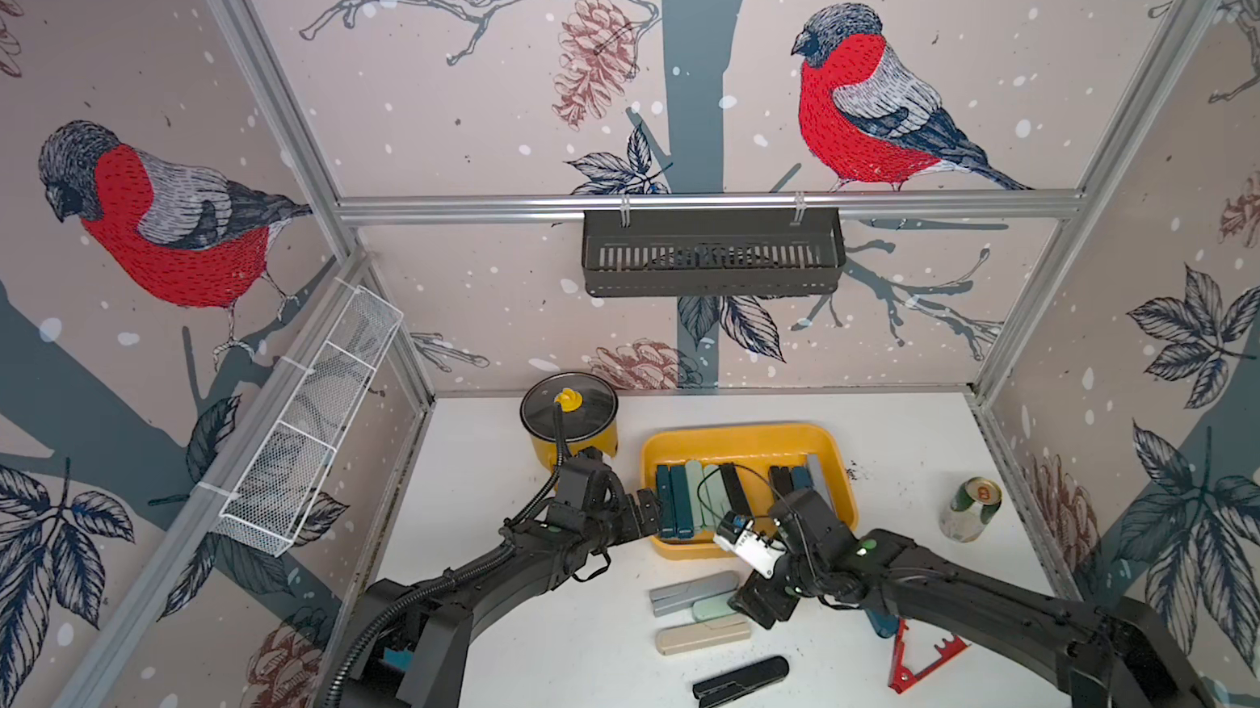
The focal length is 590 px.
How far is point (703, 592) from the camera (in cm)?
92.1
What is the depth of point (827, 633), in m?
0.903
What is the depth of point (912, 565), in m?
0.587
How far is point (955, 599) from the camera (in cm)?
53.5
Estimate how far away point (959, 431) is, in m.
1.180
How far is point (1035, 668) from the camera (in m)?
0.486
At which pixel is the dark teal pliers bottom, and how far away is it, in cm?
(680, 478), 106.4 cm
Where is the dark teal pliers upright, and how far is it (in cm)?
(666, 474), 106.9 cm
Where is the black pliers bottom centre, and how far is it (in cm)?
(709, 691), 82.7 cm
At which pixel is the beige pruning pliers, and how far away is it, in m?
(674, 638), 0.888 m
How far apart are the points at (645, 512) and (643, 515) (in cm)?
0.6
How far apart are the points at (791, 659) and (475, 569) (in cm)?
52.1
